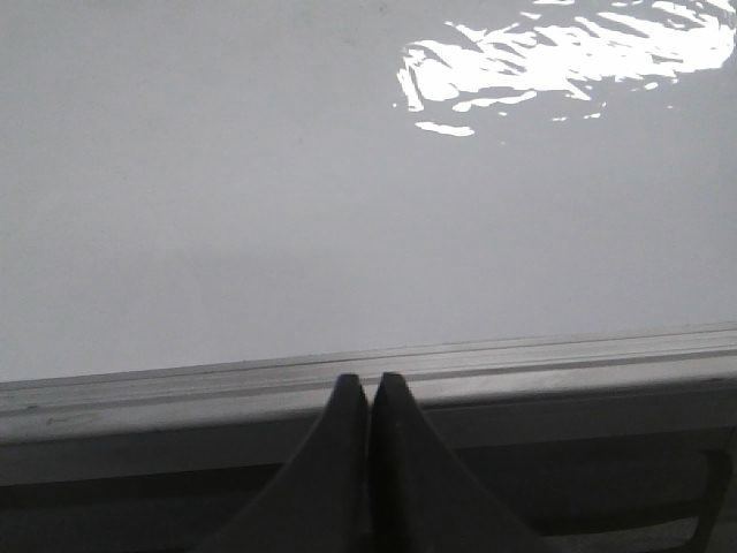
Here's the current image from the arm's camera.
Question: Test item: indicate whether the rail located at x=576, y=358 is located left or right of the gripper. Answer in a sentence.
Answer: The answer is right.

Question: What is the projected distance from the fingertips to the rail located at x=576, y=358 along the approach direction? Measure in centimetres. Tell me briefly.
Answer: Something like 6.8 cm.

